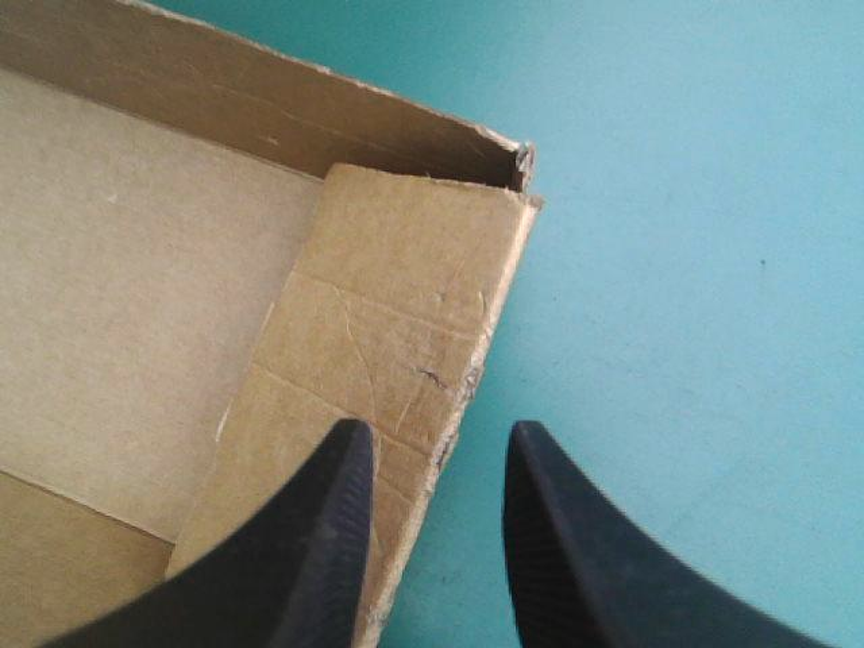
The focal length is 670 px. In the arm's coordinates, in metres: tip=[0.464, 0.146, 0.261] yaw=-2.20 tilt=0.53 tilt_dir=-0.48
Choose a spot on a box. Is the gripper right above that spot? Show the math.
Box: at (259, 249)
Spot straight below the gripper: (465, 428)
Offset right in the image ≈ -0.095 m
Offset up in the image ≈ 0.080 m
Image right, in the arm's axes = (cos(yaw), sin(yaw)) = (cos(-2.20), sin(-2.20)) = (-0.589, -0.808)
Image up, in the arm's axes = (-sin(yaw), cos(yaw)) = (0.808, -0.589)
Move = offset right · image right + offset up · image up = -0.095 · (-0.589, -0.808) + 0.080 · (0.808, -0.589) = (0.121, 0.030) m
Goal = tip + move = (0.464, 0.146) + (0.121, 0.030) = (0.585, 0.176) m
Length of the move = √(0.121² + 0.030²) = 0.125 m
Lined up (within 0.02 m)? 0.125 ≥ 0.02, so no
